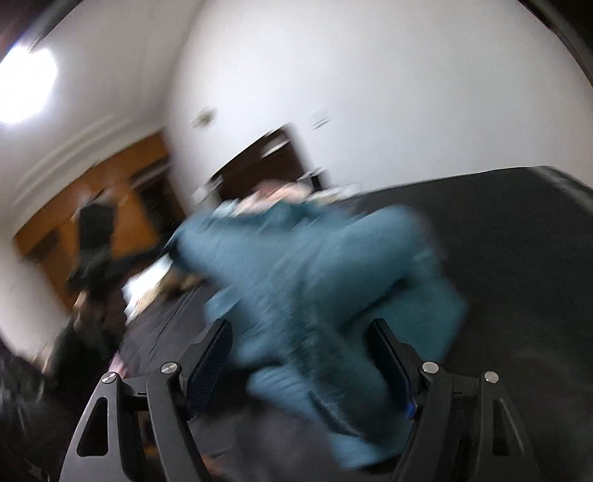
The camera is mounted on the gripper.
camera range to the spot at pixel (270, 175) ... 1671 mm
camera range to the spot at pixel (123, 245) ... 2785 mm
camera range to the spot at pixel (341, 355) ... 87 mm
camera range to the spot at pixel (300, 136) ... 1293 mm
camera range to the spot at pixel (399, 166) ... 977 mm
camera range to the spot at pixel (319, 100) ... 1050 mm
